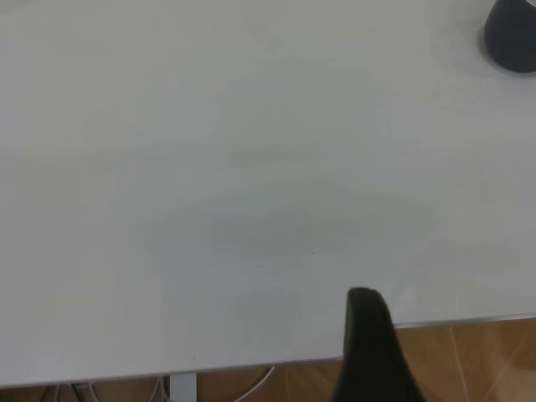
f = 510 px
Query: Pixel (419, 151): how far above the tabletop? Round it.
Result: Roughly 0 centimeters.
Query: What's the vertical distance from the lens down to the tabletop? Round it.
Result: Roughly 45 centimeters.
